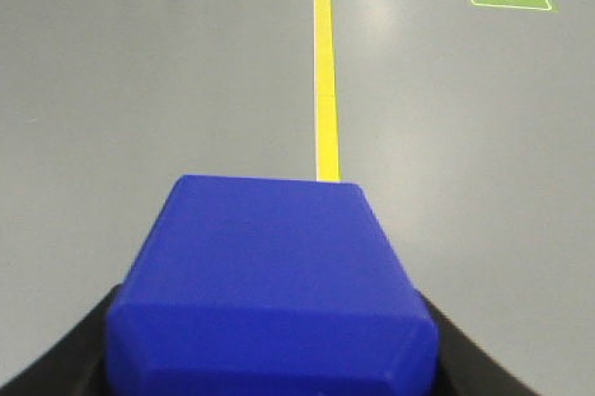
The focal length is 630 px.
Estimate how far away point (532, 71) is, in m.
1.85
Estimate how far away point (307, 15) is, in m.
1.98
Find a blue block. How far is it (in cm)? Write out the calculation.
Location: (271, 320)
Endpoints: (108, 318), (436, 336)
Apparent size = sqrt((436 - 108)^2 + (336 - 318)^2) = 328 px
Physical size: about 5.1 cm
Depth = focal length * physical size / apparent size = 630 * 5.1 / 328 = 9.8 cm
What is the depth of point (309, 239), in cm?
12.6
